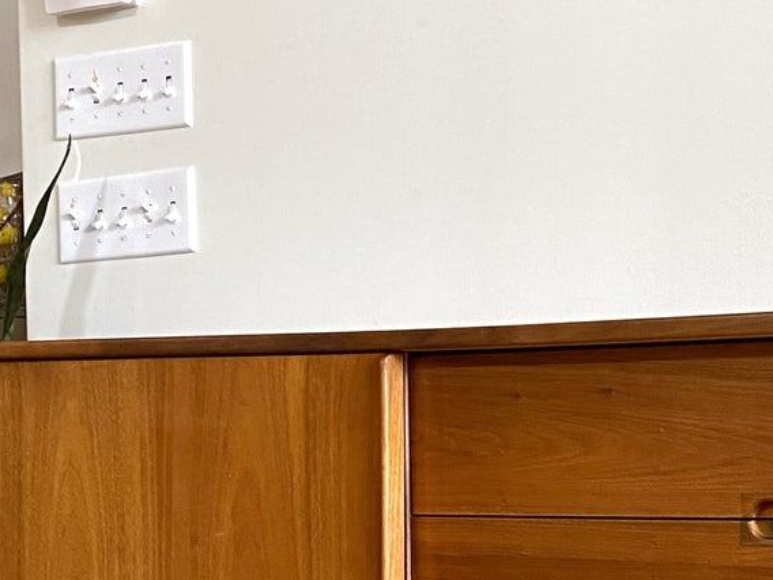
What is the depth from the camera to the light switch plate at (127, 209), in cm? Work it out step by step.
Opposite edges: (59, 222), (195, 209)
True size across the line of sight: about 18.2 cm
Apparent size = sqrt((195 - 59)^2 + (222 - 209)^2) = 137 px
Focal length: about 1870 px
Depth = focal length * true size / apparent size = 1870 * 18.2 / 137 = 248.4 cm
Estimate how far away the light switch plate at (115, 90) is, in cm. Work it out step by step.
Opposite edges: (54, 98), (191, 83)
True size across the line of sight: about 18.1 cm
Apparent size = sqrt((191 - 54)^2 + (98 - 83)^2) = 138 px
Depth = focal length * true size / apparent size = 1870 * 18.1 / 138 = 245.3 cm
